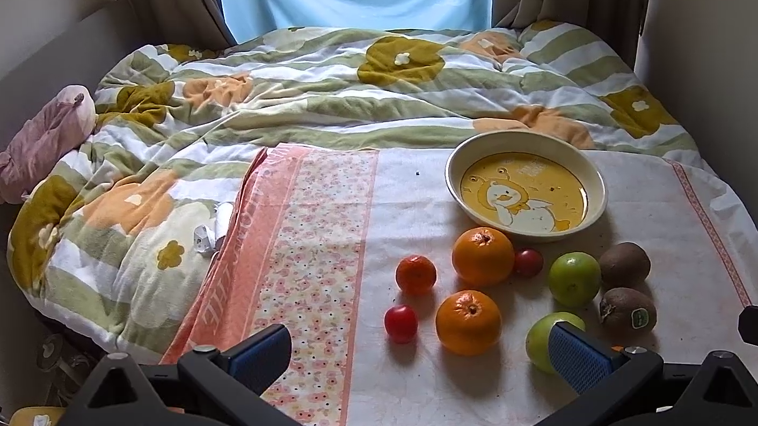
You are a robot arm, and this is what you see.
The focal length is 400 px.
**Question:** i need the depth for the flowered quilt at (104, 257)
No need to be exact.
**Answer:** approximately 25 inches

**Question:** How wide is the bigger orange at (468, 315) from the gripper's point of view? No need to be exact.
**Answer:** approximately 2 inches

